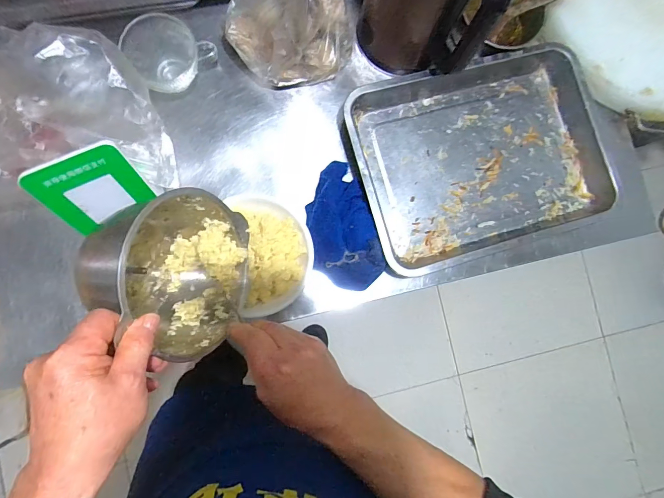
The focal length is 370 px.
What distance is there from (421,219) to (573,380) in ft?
4.906

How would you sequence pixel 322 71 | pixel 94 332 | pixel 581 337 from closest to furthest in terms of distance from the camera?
pixel 94 332 → pixel 322 71 → pixel 581 337

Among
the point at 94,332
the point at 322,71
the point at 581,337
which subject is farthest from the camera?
the point at 581,337

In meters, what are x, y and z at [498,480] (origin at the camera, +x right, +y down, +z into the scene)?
(0.904, 1.256, 2.011)

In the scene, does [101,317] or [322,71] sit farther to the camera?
[322,71]

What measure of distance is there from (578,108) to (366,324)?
1.122 m

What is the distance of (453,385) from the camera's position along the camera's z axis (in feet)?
4.660

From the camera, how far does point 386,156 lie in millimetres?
597

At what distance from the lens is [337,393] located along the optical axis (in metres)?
0.369

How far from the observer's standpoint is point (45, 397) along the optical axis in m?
0.255

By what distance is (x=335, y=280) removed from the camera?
535 mm

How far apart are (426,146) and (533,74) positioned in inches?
9.34

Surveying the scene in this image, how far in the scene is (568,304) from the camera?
1579 mm

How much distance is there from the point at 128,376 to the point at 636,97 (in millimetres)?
848

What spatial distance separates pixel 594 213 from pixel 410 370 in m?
1.070

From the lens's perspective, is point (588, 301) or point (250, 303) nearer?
point (250, 303)

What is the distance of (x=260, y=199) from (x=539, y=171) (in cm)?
46.2

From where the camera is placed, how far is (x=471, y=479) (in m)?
0.359

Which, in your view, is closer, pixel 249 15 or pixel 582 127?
pixel 249 15

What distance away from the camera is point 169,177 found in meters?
0.503

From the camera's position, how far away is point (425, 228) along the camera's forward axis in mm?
588

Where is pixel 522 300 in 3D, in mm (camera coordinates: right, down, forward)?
(826, 224, 1609)

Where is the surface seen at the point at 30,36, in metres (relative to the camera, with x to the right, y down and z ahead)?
(-0.367, -0.258, 0.452)
